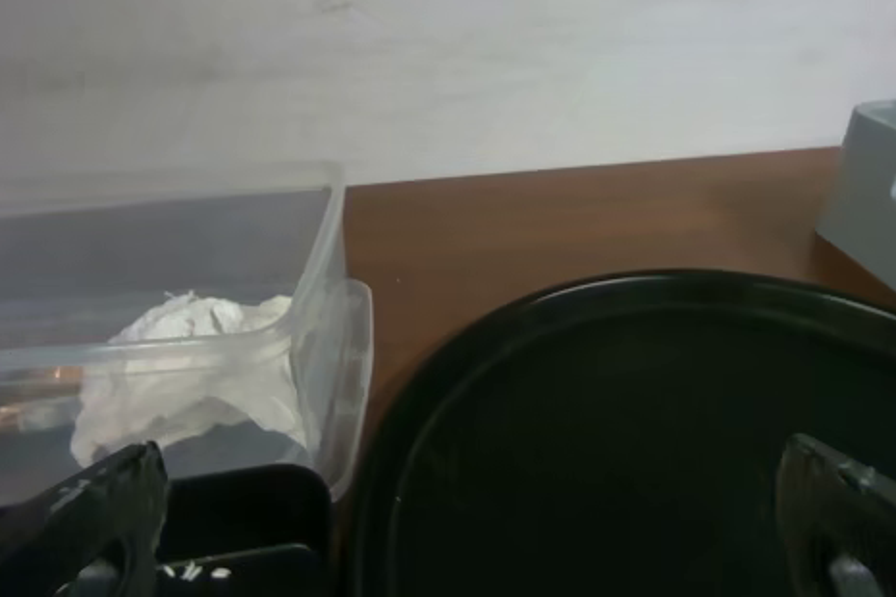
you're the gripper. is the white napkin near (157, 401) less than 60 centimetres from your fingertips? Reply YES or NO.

YES

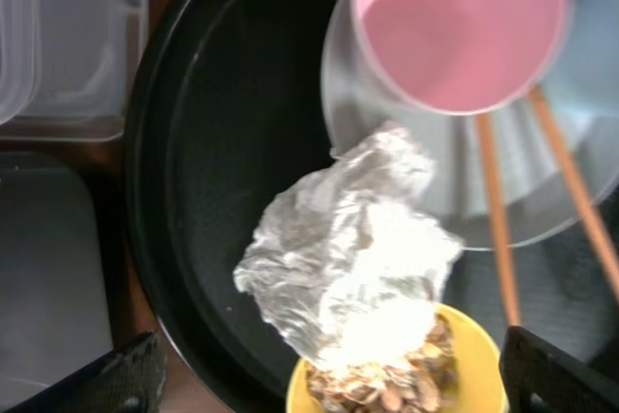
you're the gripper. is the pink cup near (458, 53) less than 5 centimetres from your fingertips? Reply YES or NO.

NO

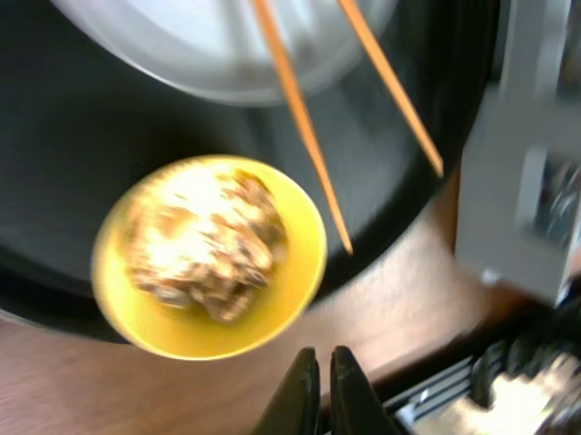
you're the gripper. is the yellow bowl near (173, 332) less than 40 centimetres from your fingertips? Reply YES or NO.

YES

